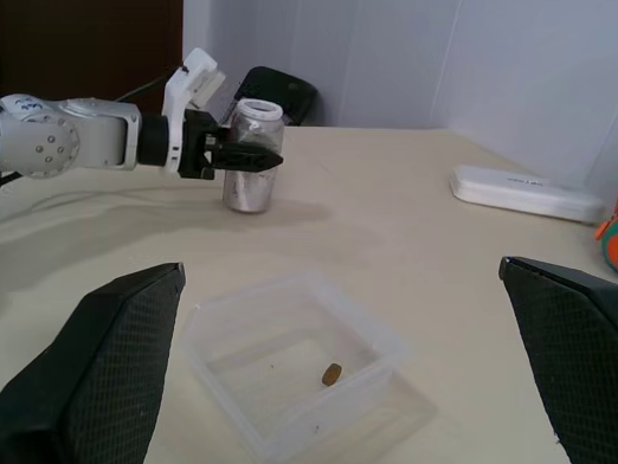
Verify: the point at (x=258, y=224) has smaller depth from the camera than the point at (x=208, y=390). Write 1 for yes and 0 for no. 0
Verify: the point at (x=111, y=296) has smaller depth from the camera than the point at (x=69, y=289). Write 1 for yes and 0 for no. 1
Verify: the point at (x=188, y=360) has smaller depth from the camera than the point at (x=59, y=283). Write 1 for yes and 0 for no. 1
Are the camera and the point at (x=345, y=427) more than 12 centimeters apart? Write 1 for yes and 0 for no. 1
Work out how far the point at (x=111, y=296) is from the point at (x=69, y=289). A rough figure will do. Just about 31 centimeters.
